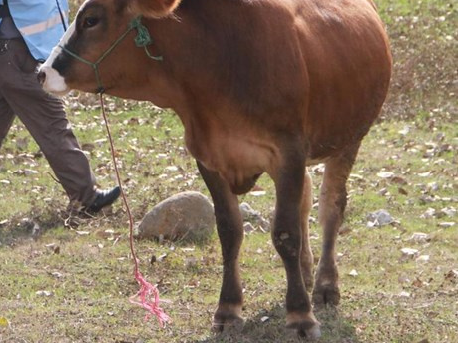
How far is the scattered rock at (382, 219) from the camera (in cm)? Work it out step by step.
Edges: (367, 225), (393, 219)
Physical span ≈ 21.7 cm
Span in pixels = √((393 - 367)² + (225 - 219)²) = 27 px
Focal length ≈ 2490 px
Distance = focal length · physical span / span in pixels = 2490 · 21.7 / 27 = 2001.2 cm
